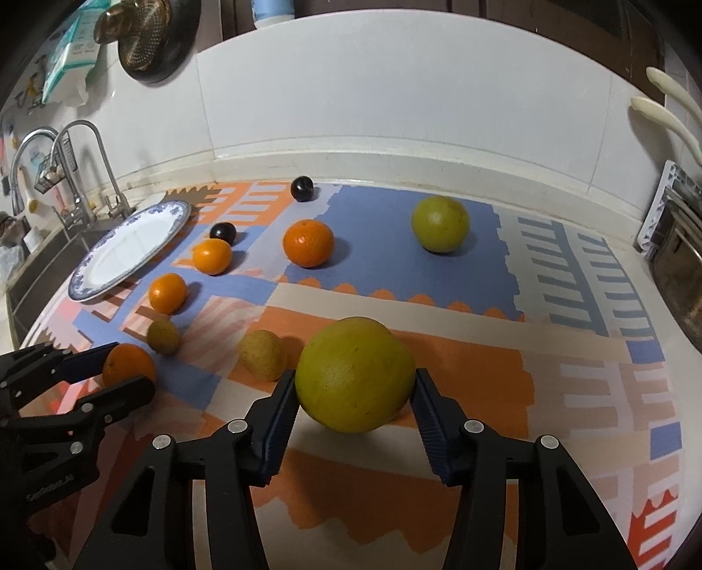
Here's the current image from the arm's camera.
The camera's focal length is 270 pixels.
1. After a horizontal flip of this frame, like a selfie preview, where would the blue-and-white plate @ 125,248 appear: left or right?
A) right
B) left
A
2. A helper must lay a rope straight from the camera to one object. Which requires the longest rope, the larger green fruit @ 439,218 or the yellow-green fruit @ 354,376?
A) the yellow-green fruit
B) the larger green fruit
B
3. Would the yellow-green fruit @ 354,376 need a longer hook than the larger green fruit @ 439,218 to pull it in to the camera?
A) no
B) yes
A
